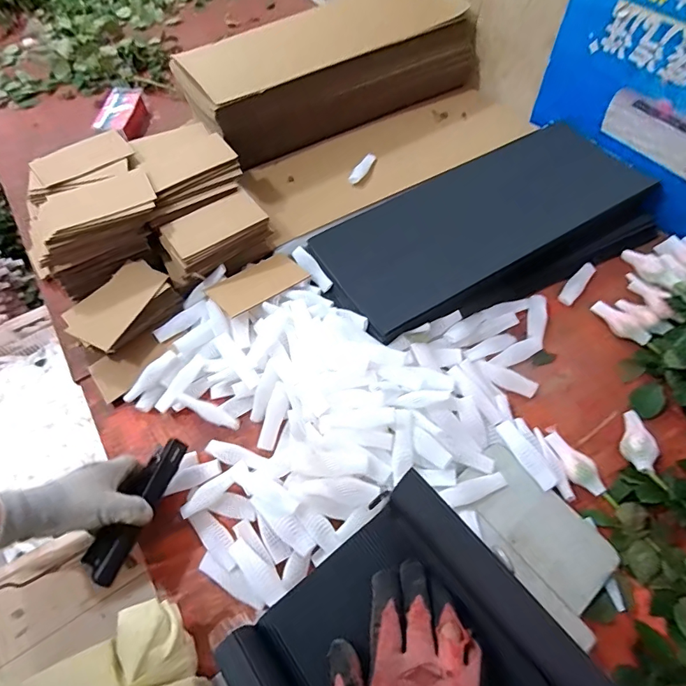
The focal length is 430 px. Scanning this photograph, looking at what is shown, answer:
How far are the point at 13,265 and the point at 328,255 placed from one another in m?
1.478

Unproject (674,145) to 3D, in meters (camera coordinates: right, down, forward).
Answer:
(0.535, -0.318, 0.694)

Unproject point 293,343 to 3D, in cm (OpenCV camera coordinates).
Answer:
(-6.6, 0.1, 57.8)

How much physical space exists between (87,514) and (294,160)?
0.695m

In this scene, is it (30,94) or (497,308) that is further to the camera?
(30,94)

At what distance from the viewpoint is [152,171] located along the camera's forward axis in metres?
0.667

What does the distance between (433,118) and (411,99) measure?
6.2 centimetres

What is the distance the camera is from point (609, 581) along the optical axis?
1.522 feet

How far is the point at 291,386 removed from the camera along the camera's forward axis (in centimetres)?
56.6

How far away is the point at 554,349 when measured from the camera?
0.634 metres

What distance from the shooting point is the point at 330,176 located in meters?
0.800

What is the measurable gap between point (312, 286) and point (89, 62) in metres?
0.974

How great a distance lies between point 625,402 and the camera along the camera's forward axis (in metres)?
0.585

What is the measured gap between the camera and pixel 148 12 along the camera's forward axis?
1.300 metres

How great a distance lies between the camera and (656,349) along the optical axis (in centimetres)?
60.8

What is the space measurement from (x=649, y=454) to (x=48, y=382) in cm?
149.4

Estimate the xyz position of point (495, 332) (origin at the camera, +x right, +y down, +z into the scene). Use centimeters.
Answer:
(22.4, -1.5, 63.2)

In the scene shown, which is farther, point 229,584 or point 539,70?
point 539,70

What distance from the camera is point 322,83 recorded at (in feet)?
2.575

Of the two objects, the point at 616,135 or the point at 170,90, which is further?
the point at 170,90

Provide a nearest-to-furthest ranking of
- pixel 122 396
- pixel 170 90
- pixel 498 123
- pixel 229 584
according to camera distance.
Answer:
pixel 229 584 → pixel 122 396 → pixel 498 123 → pixel 170 90

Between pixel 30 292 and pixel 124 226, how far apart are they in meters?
1.397

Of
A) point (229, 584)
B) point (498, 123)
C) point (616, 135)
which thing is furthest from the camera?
point (498, 123)
